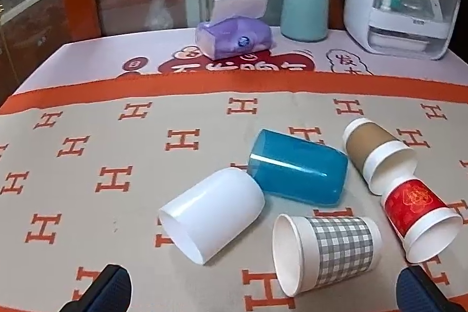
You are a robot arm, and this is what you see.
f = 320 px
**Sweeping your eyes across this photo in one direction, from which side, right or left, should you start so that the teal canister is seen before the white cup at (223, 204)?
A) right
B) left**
A

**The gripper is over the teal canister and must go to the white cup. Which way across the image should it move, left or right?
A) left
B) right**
A

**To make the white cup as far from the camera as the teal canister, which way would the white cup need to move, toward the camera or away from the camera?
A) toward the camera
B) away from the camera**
B

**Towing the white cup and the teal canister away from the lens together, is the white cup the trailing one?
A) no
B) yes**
B

